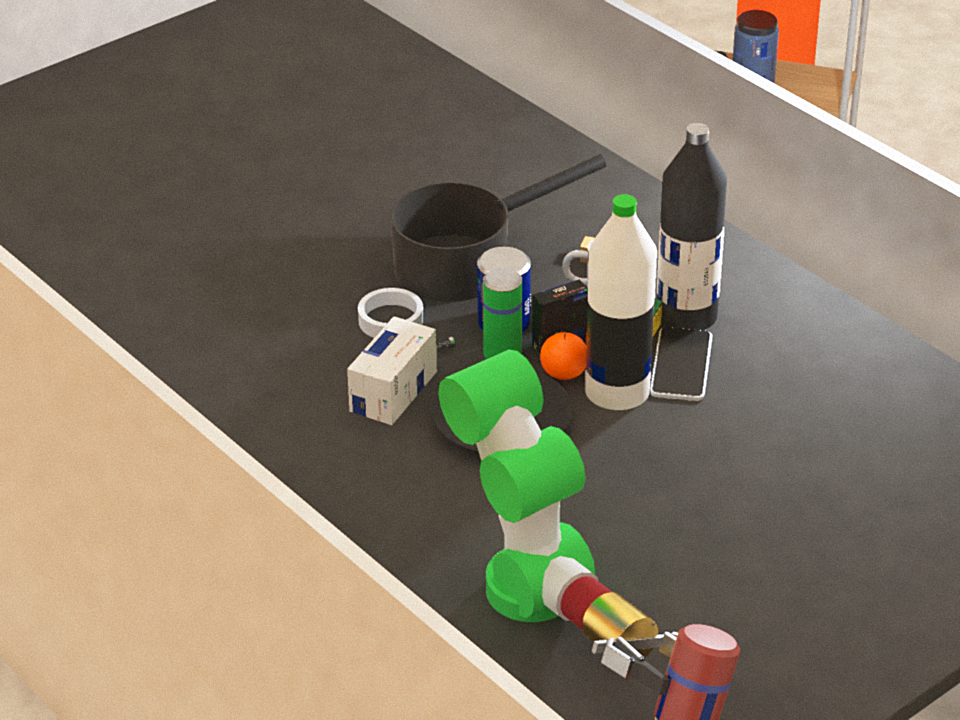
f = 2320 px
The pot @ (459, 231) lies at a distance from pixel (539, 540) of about 0.81 m.
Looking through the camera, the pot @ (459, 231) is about 3.45 m away.
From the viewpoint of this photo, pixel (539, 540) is 2.76 m away.
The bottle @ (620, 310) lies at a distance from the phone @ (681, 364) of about 0.21 m.
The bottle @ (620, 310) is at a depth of 3.03 m.
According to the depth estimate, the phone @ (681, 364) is 3.20 m from the camera.
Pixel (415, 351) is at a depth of 3.12 m.
